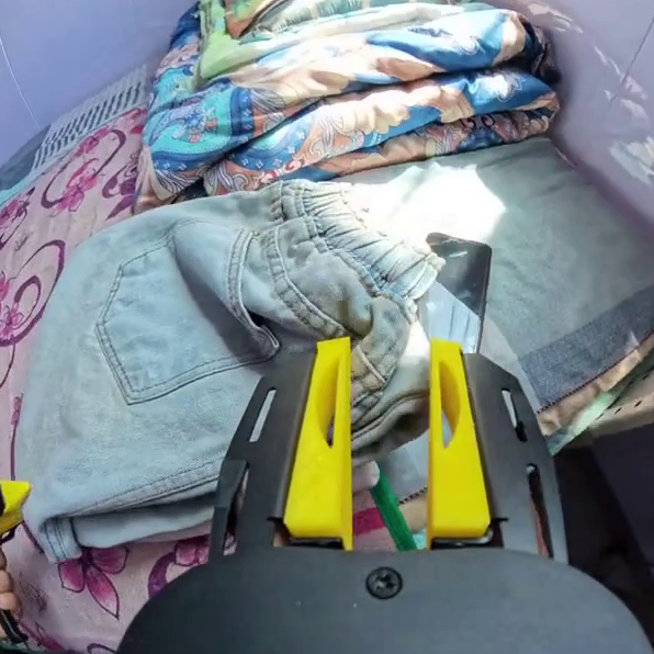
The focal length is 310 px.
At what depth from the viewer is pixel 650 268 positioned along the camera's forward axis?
0.261 m

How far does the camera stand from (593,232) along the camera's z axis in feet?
1.002

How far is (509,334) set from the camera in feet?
0.900

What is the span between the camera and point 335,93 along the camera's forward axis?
0.988ft

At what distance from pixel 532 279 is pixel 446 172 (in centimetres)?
19.4

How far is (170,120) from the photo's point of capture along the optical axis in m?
0.344

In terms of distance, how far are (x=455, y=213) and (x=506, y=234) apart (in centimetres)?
6.9

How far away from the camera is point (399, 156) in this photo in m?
0.377

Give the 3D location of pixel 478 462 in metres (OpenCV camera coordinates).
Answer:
(0.036, 0.033, 0.064)

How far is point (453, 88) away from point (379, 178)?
0.518 ft

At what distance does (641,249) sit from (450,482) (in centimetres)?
47.9

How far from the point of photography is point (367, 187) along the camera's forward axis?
38.3 centimetres

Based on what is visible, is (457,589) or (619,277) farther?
(619,277)

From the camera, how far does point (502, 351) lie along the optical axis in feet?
0.880

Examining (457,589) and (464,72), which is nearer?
(457,589)

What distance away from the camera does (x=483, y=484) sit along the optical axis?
0.059m

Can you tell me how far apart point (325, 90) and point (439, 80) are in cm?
14.9

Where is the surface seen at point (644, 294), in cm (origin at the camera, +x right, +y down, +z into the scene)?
(39.0, -5.1, 25.1)

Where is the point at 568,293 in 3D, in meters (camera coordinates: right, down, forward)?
(0.269, -0.043, 0.278)

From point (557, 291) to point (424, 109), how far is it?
278 millimetres

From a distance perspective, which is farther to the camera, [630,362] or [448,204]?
[448,204]

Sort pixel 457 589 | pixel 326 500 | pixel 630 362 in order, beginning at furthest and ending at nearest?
pixel 630 362 → pixel 326 500 → pixel 457 589

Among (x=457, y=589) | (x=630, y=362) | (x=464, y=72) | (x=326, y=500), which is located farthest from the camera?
(x=464, y=72)
